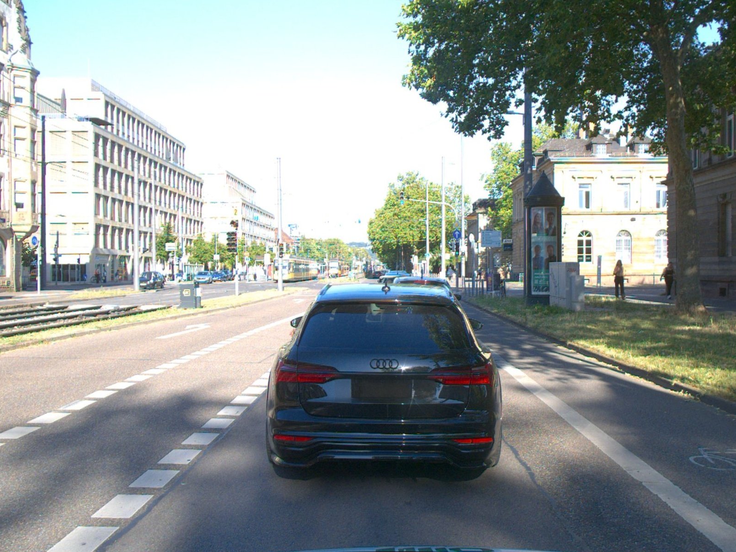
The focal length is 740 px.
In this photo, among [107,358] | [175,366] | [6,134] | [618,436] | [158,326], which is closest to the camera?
[618,436]

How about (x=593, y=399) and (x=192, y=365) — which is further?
(x=192, y=365)

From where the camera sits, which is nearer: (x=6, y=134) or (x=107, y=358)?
(x=107, y=358)

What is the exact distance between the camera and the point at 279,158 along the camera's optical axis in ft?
165

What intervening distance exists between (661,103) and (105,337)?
53.3 feet

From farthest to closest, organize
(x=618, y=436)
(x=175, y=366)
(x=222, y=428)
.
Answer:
1. (x=175, y=366)
2. (x=222, y=428)
3. (x=618, y=436)

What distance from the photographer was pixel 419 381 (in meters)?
5.23

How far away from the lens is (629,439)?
7.01 m

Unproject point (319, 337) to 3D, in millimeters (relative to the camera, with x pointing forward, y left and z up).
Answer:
(5371, 344, -423)

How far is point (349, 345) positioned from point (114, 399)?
4849mm

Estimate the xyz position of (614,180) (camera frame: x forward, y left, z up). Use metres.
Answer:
(63.16, -21.24, 7.82)

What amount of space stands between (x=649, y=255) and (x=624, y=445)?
6051 cm

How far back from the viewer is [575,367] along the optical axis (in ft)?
41.0

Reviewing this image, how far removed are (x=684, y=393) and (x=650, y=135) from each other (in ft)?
59.3

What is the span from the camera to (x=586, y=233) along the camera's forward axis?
6356 centimetres

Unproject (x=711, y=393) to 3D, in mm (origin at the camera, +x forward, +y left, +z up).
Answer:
(9143, -4290, -1405)

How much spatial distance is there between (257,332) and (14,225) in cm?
4112

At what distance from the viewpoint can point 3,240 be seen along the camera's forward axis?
52.4 meters

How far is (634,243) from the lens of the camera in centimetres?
6317

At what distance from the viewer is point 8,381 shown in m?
10.2

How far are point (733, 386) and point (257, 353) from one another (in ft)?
27.1

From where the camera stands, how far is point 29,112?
53.9 m

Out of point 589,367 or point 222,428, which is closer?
point 222,428
